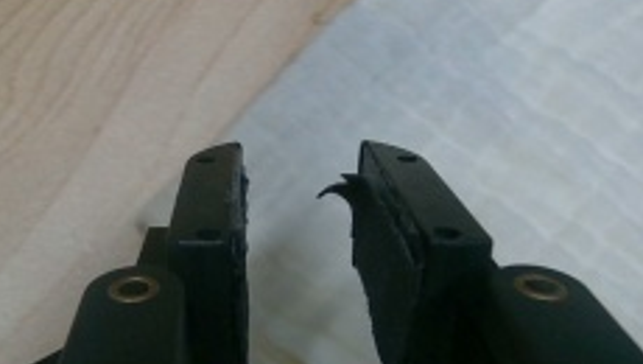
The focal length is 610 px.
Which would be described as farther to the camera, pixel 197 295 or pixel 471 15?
pixel 471 15

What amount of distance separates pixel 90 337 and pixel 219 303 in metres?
0.02

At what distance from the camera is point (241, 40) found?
0.15 meters

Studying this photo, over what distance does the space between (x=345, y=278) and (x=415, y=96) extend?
0.162ft

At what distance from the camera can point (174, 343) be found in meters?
0.06

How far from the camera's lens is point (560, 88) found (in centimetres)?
15.9

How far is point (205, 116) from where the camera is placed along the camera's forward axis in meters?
0.14

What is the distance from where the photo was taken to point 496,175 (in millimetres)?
148

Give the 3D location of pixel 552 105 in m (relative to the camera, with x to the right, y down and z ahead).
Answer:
(0.056, -0.019, 0.157)

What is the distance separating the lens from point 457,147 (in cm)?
14.9

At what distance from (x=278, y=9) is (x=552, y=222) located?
8.5 centimetres

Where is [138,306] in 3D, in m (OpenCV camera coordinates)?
(-0.022, 0.015, 0.069)

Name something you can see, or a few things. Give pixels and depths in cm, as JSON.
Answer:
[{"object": "white cloth", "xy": [627, 121], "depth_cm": 15.8}]

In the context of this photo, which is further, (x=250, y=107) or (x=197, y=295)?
(x=250, y=107)

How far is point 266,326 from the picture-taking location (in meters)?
0.13

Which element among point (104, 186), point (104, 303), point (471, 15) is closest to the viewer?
point (104, 303)

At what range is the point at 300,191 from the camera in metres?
0.14

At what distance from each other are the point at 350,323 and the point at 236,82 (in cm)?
6.4
